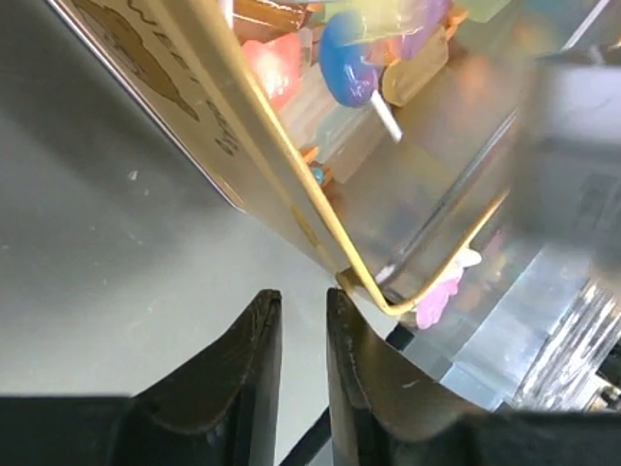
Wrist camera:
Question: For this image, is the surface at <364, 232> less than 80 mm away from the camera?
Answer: No.

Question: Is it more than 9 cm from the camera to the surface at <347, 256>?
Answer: Yes.

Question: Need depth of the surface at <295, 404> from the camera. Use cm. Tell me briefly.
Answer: Relative to the camera, the surface at <295, 404> sits at a depth of 28.4 cm.

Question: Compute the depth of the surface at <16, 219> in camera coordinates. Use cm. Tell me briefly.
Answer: Looking through the camera, the surface at <16, 219> is about 11.5 cm away.

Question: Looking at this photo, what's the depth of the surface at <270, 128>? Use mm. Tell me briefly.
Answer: The estimated depth of the surface at <270, 128> from the camera is 81 mm.

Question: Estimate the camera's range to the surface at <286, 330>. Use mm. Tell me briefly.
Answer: The distance from the camera to the surface at <286, 330> is 234 mm.

